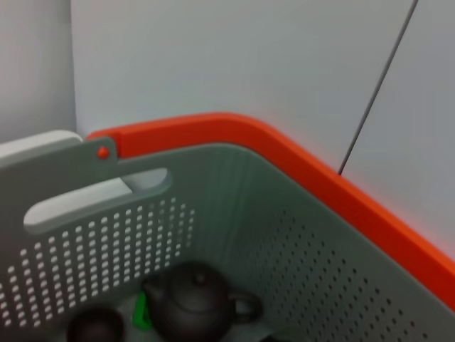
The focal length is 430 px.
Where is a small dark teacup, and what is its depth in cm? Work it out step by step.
Position in the image: (96, 327)
Edge pixels: (69, 324), (123, 324)
Apparent size = 123 - 69 = 54 px
Physical size ≈ 4.6 cm
Depth = focal length · physical size / apparent size = 430 · 4.6 / 54 = 36.6 cm
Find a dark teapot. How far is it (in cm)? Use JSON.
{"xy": [193, 303], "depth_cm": 38.5}
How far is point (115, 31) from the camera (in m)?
0.449
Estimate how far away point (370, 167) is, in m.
0.302
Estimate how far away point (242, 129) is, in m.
0.352
